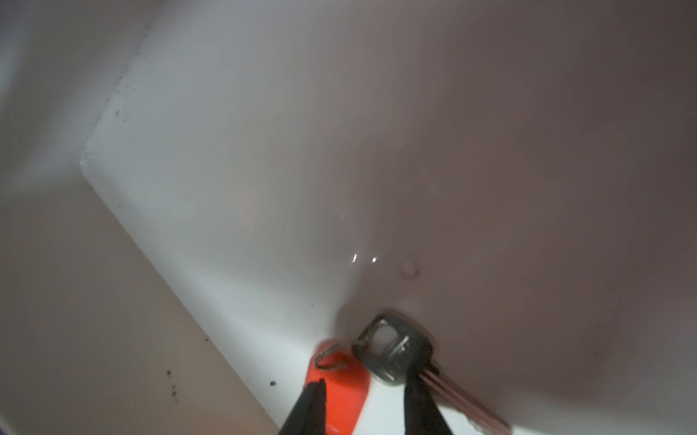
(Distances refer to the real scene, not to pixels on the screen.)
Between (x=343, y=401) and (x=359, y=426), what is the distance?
0.017 m

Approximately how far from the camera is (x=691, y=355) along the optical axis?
0.202 ft

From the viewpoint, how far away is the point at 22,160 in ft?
0.325

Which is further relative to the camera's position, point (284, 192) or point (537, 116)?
point (284, 192)

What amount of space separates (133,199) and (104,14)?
0.056m

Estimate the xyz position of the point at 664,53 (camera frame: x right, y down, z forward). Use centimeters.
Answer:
(5.3, -2.6, 5.0)

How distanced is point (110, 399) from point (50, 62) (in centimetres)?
9.1

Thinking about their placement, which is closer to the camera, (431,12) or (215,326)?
(431,12)

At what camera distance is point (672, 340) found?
0.062 metres

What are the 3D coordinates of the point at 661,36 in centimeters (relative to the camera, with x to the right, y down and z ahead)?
(5.2, -2.8, 4.9)

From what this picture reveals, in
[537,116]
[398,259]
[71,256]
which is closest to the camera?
[537,116]

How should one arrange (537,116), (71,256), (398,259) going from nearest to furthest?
(537,116), (398,259), (71,256)

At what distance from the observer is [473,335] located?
0.260ft

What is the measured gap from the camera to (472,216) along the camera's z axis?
0.070m

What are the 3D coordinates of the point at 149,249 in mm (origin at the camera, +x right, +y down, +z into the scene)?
(-76, 12, 120)

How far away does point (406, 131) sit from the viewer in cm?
7.0

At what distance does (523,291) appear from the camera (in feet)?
0.231

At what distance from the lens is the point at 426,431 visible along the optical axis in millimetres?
71

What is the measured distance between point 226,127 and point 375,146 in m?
0.044

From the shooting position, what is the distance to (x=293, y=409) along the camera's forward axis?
0.263ft

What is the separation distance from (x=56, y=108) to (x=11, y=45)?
22 mm
